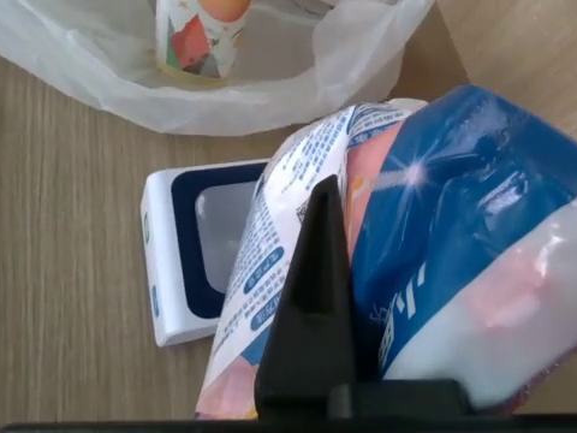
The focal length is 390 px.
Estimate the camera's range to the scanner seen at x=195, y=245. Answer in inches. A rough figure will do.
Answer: 8
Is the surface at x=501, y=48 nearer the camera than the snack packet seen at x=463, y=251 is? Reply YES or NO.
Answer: NO.
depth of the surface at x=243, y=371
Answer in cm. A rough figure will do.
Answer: 12
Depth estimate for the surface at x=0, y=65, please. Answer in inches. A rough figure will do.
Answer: 10
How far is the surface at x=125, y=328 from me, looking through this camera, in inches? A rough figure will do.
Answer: 9
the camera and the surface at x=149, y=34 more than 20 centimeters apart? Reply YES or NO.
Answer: YES.
